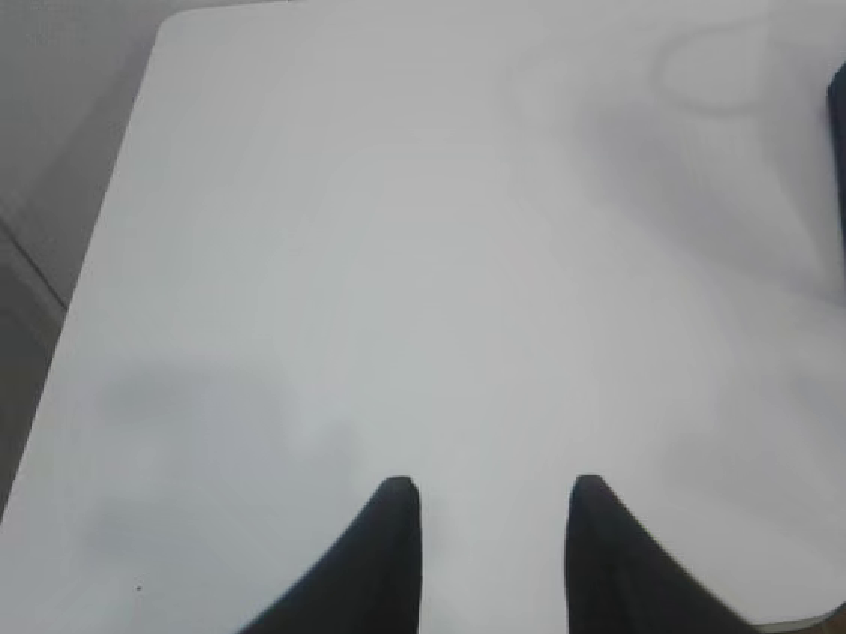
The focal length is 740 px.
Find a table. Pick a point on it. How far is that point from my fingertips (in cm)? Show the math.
Where the fingertips would meet: pixel (496, 553), depth ≈ 12.0 cm
Table: pixel (375, 300), depth ≈ 48.4 cm
Ahead = object depth − fingertip depth = 48.4 − 12.0 = 36.4 cm
Right of the fingertips ≈ -7.1 cm
Down from the fingertips ≈ -5.8 cm
Distance = √(ahead² + right² + down²) = √(36.4² + (-7.1)² + (-5.8)²) = 37.5 cm
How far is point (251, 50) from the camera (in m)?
0.66
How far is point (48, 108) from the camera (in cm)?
65.5
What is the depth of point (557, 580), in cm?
37.2
